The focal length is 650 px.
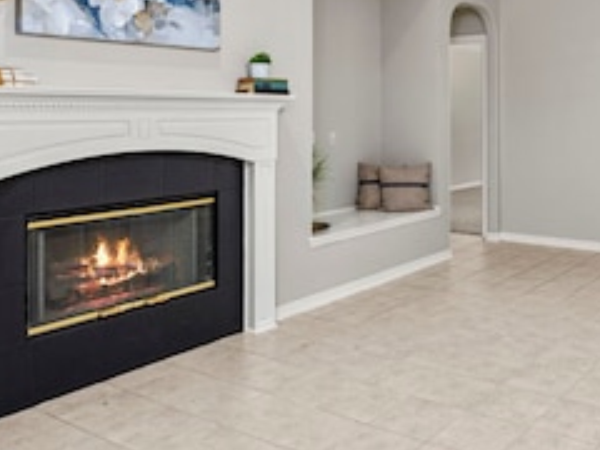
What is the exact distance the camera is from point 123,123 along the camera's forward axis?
348cm

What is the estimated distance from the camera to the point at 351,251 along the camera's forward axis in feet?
15.8

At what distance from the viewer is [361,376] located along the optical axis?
134 inches

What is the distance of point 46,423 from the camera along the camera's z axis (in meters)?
3.29

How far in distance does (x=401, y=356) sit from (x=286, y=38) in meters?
2.06

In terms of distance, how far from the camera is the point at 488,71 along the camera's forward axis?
6168 mm

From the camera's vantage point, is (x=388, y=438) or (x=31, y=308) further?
(x=31, y=308)

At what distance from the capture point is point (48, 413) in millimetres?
3384

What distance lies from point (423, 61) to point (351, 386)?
10.6ft

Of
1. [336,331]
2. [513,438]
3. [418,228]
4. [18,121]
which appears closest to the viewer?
[513,438]

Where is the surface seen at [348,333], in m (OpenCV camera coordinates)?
(0.33, 0.61, 4.04)

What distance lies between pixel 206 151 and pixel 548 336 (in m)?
2.18

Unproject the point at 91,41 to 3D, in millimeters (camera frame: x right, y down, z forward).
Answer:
(-940, -904, 3422)

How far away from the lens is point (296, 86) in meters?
4.30

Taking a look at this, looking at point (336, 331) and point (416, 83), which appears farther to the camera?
point (416, 83)

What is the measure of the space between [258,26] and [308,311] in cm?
185

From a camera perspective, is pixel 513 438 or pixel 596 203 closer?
pixel 513 438

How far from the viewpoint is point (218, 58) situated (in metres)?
3.92

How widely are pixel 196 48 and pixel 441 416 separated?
2.31 m

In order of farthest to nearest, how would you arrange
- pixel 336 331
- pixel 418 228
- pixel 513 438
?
pixel 418 228
pixel 336 331
pixel 513 438

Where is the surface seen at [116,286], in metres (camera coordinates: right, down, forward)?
(-0.83, 0.26, 3.74)

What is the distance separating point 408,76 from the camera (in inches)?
225

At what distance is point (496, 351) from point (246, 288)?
1.53m
